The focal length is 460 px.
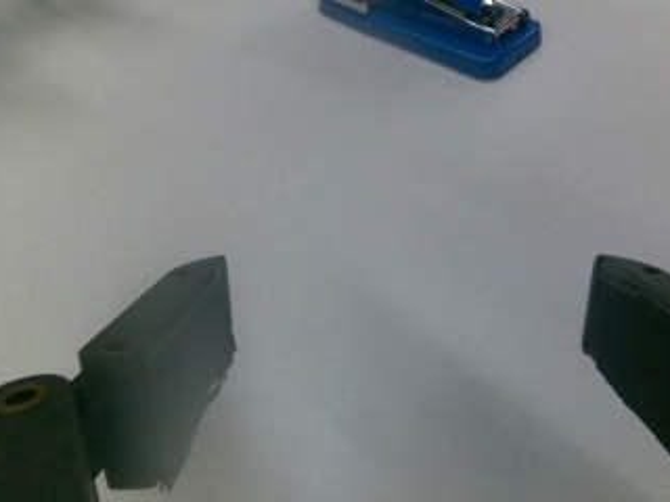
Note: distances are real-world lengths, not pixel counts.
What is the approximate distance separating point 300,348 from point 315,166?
87 mm

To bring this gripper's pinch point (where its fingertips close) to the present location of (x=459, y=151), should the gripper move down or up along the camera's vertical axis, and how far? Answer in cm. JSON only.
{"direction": "up", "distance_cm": 5.1}

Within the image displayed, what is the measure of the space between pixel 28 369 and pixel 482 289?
0.555ft

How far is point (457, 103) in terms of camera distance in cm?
21.7

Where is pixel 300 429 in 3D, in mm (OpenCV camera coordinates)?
(-11, 57, 145)

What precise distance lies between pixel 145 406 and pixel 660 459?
137 mm

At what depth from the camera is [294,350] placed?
16.1 centimetres

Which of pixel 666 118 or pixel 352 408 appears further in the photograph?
pixel 666 118

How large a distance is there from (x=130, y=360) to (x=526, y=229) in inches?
5.89

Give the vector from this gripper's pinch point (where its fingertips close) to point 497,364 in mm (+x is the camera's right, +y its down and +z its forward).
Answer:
(36, 31, 33)

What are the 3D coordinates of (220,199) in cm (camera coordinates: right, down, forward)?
(-5.0, -2.3, 20.6)

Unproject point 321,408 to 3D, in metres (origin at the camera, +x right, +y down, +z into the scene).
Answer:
(-0.004, 0.051, 0.148)

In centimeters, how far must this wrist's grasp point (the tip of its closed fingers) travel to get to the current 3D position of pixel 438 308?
5.4

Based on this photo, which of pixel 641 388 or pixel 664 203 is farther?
pixel 664 203

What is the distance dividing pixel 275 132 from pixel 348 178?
51 millimetres

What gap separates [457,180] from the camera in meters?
0.190

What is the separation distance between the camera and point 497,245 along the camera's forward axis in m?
0.169

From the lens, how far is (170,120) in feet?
0.805

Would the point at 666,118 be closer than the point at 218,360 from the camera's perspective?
No

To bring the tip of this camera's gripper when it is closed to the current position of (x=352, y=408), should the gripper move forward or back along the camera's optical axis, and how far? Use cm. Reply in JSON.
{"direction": "forward", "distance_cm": 3.4}

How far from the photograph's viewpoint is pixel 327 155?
211mm

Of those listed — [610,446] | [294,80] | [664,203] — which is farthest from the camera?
[294,80]

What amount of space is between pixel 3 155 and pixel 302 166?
6.52 inches

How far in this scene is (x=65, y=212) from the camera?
219 mm

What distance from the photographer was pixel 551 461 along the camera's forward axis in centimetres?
12.7

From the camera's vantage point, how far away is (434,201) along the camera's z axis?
0.610 ft

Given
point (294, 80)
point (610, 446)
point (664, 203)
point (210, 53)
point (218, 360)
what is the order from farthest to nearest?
point (210, 53) > point (294, 80) > point (664, 203) > point (610, 446) > point (218, 360)
